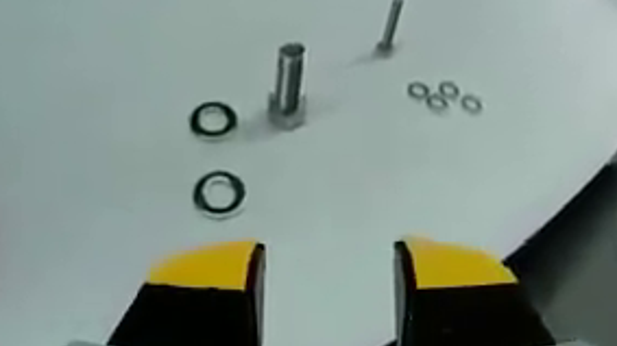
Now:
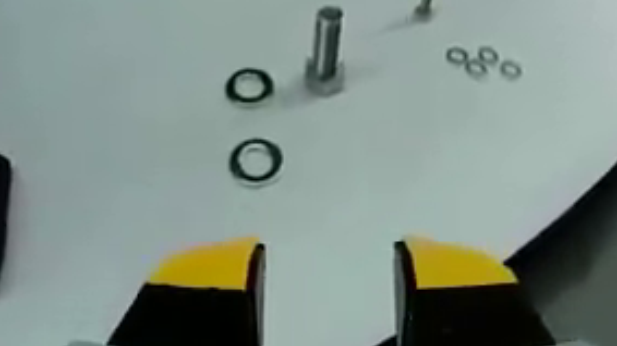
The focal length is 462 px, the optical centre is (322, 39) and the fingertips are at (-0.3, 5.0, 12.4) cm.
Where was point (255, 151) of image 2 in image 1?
[219, 183]
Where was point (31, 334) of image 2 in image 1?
out of view
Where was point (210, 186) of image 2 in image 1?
[174, 216]
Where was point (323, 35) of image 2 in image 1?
[286, 71]
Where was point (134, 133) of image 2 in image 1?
[101, 162]
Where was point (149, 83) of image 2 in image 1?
[116, 113]
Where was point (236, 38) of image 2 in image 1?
[203, 68]
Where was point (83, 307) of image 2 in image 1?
[57, 331]
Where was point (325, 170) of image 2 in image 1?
[289, 202]
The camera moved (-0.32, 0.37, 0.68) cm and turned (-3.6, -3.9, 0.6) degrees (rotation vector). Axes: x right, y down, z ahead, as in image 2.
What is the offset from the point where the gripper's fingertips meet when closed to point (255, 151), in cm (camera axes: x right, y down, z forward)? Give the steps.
Match in image 1: (219, 183)
Lens distortion: small
Corrected for the turn = (219, 183) rotated by (3.6, 3.9, -0.6) degrees = (254, 151)
Shift in x = 254 − 255 = -1 px, too small to triangulate
Depth ≈ 29.9 cm
Right of the camera ≈ -4.5 cm
Down from the camera ≈ 7.4 cm
From the fingertips = (right, down, depth) − fingertips = (-4.5, 7.4, 29.9) − (-0.3, 5.0, 12.4) = (-4.2, 2.4, 17.5) cm
Is that point where the fingertips would close? no
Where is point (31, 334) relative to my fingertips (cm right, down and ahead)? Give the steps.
Match in image 1: out of view, so can't triangulate
Depth ≈ 19.1 cm
Right of the camera ≈ -17.3 cm
Down from the camera ≈ 17.5 cm
From the fingertips = (right, down, depth) − fingertips = (-17.3, 17.5, 19.1) − (-0.3, 5.0, 12.4) = (-17.0, 12.5, 6.7) cm
Is that point where the fingertips would close? no
